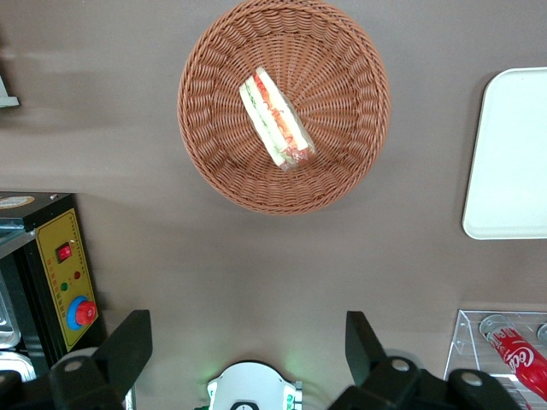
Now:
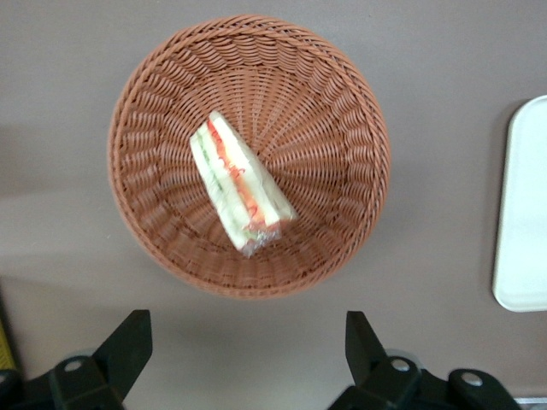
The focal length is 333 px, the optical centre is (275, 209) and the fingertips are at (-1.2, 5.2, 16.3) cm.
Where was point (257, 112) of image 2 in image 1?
[292, 70]
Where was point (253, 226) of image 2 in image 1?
[289, 150]
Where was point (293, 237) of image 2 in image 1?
[311, 171]
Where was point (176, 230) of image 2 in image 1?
[222, 160]
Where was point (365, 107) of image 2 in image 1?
[374, 69]
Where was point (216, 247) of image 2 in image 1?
[251, 176]
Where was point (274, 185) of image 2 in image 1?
[302, 126]
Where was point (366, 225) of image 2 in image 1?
[368, 161]
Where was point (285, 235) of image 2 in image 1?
[306, 169]
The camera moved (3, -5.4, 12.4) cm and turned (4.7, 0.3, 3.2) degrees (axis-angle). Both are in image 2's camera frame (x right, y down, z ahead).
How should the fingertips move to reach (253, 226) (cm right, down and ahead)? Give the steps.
In image 1: (289, 150)
Lens distortion: small
Without the rotation = (289, 150) rotated by (-4.7, -0.3, -3.2) degrees = (285, 177)
Disparity in y = 177 - 226 = -49 px
Pixels from centre = 177 - 209 = -32 px
Depth = (focal length * move down - pixels from centre * move ahead) / disparity = (333 * (-5.4) - (-32) * 12.4) / (-49) = (-1798.2 - (-396.8)) / (-49) = -1401.4 / (-49) = 28.6 cm
Right of the camera = (x - centre x) * depth / focal length = (253 - 275) * 28.6 / 333 = -1.9 cm
Down from the camera = (y - centre y) * depth / focal length = (226 - 209) * 28.6 / 333 = 1.5 cm
Offset = (right, down, depth) - fingertips = (-1.9, 1.5, 28.6) - (-1.2, 5.2, 16.3) = (-0.7, -3.7, 12.3) cm
Would the fingertips close on that exact spot? no
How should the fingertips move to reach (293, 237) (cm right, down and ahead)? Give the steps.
In image 1: (311, 171)
Lens distortion: small
Without the rotation = (311, 171) rotated by (-4.7, -0.3, -3.2) degrees = (308, 197)
Disparity in y = 197 - 237 = -40 px
Pixels from centre = 197 - 209 = -12 px
Depth = (focal length * move down - pixels from centre * move ahead) / disparity = (333 * (-5.4) - (-12) * 12.4) / (-40) = (-1798.2 - (-148.8)) / (-40) = -1649.4 / (-40) = 41.2 cm
Right of the camera = (x - centre x) * depth / focal length = (293 - 275) * 41.2 / 333 = 2.2 cm
Down from the camera = (y - centre y) * depth / focal length = (237 - 209) * 41.2 / 333 = 3.5 cm
Offset = (right, down, depth) - fingertips = (2.2, 3.5, 41.2) - (-1.2, 5.2, 16.3) = (3.4, -1.7, 24.9) cm
Would the fingertips close on that exact spot? no
